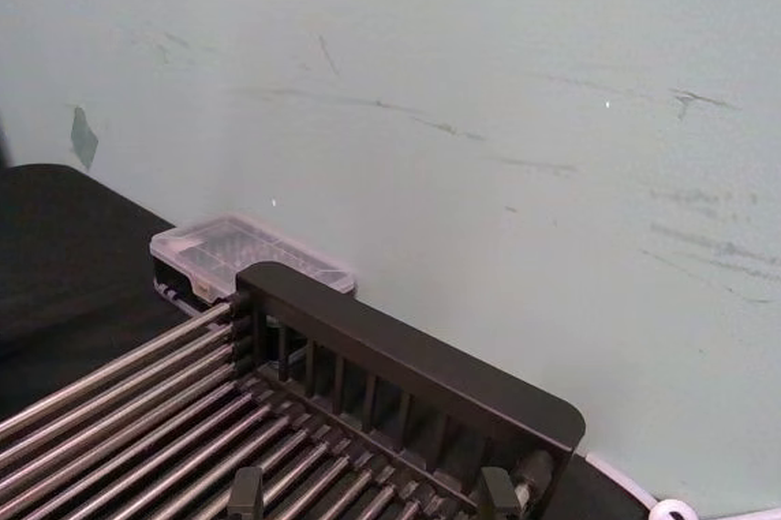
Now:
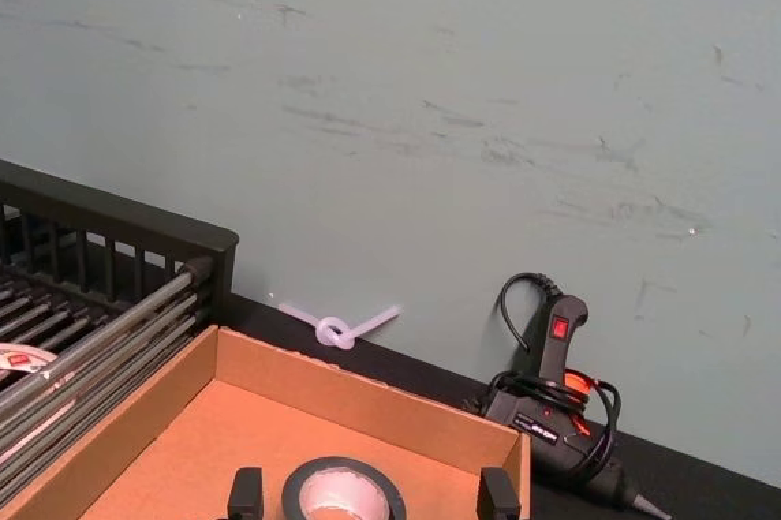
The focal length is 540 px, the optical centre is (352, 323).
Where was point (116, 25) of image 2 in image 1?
[426, 107]
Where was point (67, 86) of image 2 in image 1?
[355, 170]
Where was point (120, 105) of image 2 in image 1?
[415, 197]
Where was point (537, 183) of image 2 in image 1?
out of view
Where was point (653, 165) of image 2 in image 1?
out of view
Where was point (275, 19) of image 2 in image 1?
[667, 111]
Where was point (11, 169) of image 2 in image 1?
[299, 283]
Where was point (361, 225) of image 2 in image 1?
[749, 395]
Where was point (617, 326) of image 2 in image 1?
out of view
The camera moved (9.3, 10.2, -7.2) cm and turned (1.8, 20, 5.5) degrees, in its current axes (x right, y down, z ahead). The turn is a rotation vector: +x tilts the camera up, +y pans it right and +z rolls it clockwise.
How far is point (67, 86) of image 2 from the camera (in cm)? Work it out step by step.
Match in image 1: (355, 170)
Lens distortion: small
Without the rotation = (355, 170) rotated by (-1.8, -20, -5.5) degrees = (145, 189)
Shift in y = 189 - 86 = 103 px
Pixels from centre = 189 - 323 = -134 px
Depth = (focal length * move down - pixels from centre * move ahead) / shift = (540 * 10.2 - (-134) * (-7.2)) / 103 = (5508 - 964.8) / 103 = 4543.2 / 103 = 44.1 cm
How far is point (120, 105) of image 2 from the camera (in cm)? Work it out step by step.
Match in image 1: (415, 197)
Lens distortion: small
Without the rotation = (415, 197) rotated by (-1.8, -20, -5.5) degrees = (212, 216)
Shift in y = 216 - 105 = 111 px
Pixels from centre = 216 - 323 = -107 px
Depth = (focal length * move down - pixels from centre * move ahead) / shift = (540 * 10.2 - (-107) * (-7.2)) / 111 = (5508 - 770.4) / 111 = 4737.6 / 111 = 42.7 cm
